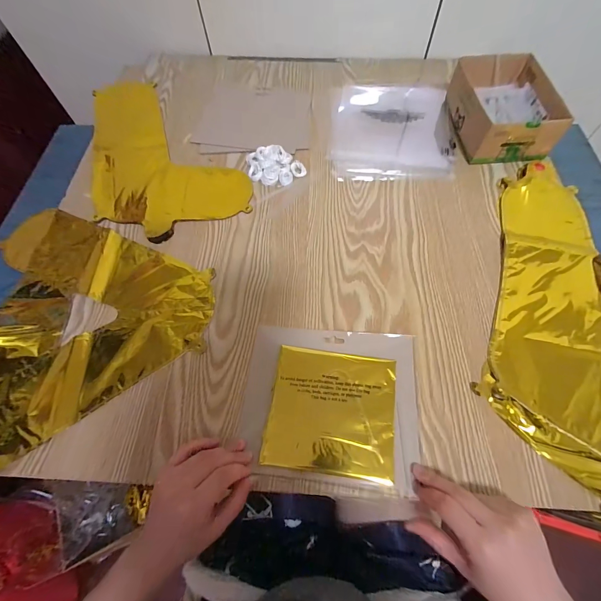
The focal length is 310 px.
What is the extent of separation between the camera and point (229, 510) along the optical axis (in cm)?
29.2

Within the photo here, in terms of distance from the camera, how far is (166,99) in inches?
24.57

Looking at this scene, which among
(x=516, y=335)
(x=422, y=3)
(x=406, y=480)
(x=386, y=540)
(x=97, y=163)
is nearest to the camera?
(x=406, y=480)

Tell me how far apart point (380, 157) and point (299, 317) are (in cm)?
32.8

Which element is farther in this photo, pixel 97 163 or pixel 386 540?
pixel 97 163

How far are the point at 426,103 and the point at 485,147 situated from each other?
16.6 centimetres

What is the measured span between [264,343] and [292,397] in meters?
0.076

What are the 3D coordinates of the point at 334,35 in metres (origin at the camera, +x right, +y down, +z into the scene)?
(0.067, -0.523, 0.616)

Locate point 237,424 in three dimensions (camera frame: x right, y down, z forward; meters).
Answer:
(-0.070, 0.138, 0.347)

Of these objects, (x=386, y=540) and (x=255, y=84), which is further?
(x=255, y=84)

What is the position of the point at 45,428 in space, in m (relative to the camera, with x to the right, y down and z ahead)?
(-0.282, 0.142, 0.347)

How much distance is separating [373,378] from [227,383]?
0.559 ft

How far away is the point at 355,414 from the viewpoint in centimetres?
33.9

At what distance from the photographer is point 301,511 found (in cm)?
45.1

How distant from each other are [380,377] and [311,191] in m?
0.308

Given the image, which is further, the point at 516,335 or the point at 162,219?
the point at 162,219

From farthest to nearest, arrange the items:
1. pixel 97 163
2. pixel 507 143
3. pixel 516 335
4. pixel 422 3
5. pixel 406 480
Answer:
pixel 422 3, pixel 97 163, pixel 507 143, pixel 516 335, pixel 406 480

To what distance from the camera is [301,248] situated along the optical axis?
45.2 centimetres

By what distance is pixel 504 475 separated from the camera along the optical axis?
0.316 m

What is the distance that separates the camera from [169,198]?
1.648 feet

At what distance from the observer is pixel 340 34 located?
61.5 centimetres

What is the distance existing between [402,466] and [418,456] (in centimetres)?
2.0

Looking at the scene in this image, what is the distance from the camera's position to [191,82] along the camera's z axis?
2.126ft
